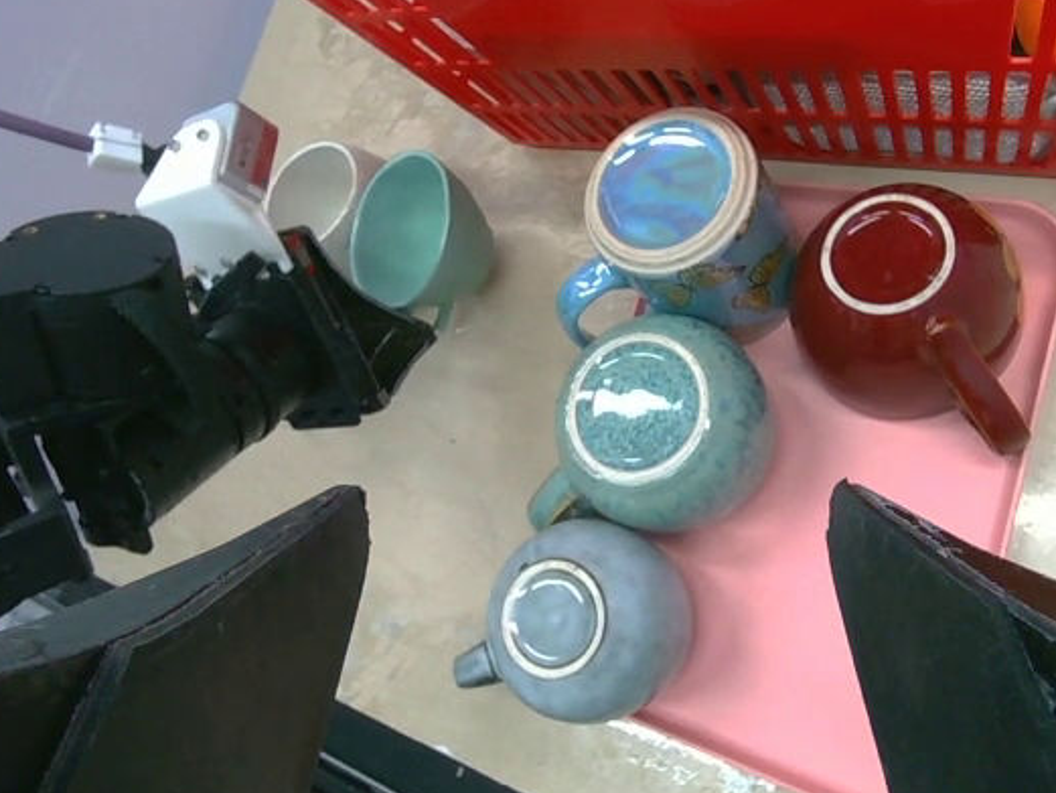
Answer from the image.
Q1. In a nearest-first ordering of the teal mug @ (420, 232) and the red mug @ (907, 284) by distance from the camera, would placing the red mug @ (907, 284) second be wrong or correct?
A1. wrong

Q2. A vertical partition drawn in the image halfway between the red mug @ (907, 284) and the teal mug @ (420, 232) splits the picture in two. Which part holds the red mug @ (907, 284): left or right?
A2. right

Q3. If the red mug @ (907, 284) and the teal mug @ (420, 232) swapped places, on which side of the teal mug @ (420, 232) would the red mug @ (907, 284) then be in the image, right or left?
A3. left

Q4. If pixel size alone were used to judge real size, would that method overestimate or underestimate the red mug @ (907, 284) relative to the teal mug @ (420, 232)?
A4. overestimate

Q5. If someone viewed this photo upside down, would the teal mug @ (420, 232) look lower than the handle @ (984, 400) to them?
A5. yes

